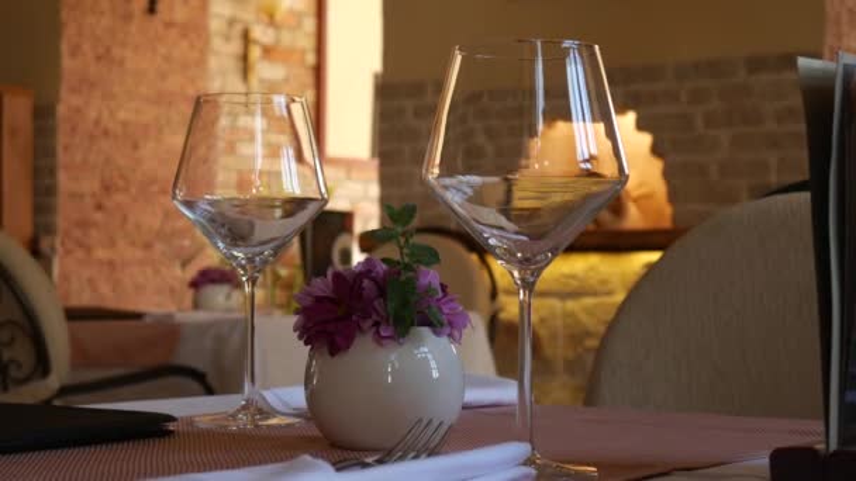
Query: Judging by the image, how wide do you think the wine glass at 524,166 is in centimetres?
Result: 10.3cm
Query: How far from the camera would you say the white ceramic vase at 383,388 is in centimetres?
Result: 127.9cm
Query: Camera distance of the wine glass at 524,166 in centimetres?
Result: 115.9cm
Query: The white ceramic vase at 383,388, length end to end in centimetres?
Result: 8.8cm
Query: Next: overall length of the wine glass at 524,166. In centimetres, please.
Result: 21.9cm
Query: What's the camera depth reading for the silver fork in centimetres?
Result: 118.0cm
